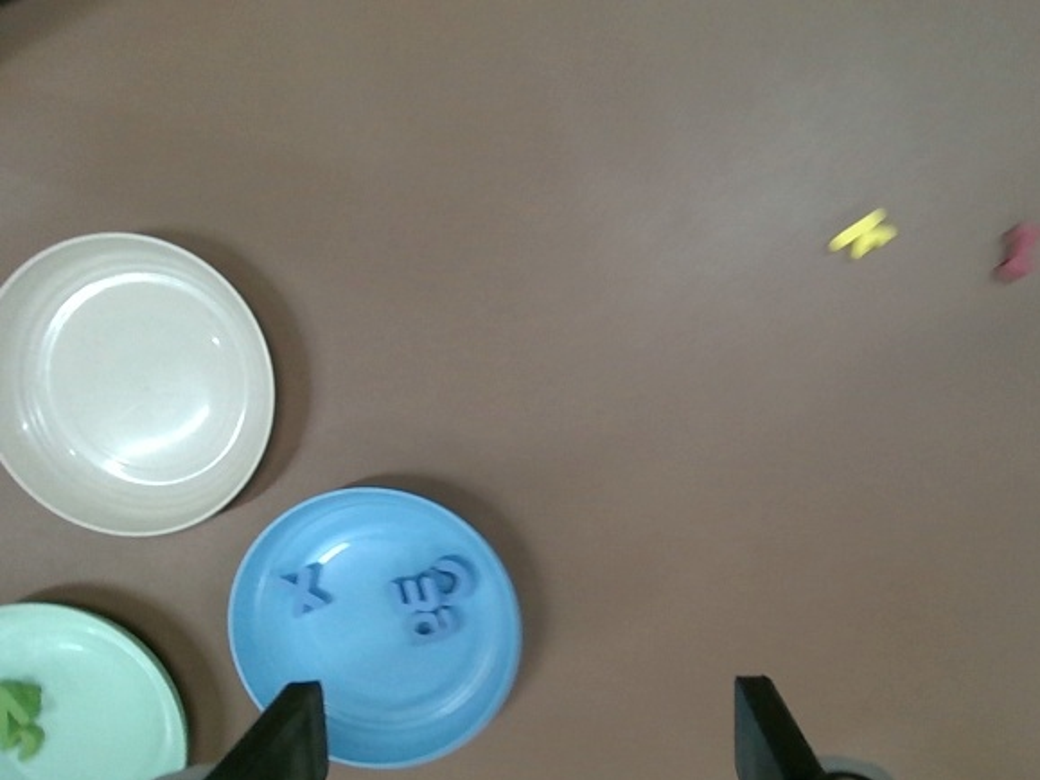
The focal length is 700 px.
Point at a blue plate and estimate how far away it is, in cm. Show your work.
Location: (369, 593)
Opposite edges: (257, 538), (496, 711)
Span in the image = √((496 − 257)² + (711 − 538)²) = 295 px
Physical span ≈ 20.1 cm
Depth = focal length × physical span / span in the image = 700 × 20.1 / 295 = 47.7 cm
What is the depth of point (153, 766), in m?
0.50
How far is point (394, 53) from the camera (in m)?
0.45
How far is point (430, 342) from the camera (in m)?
0.47
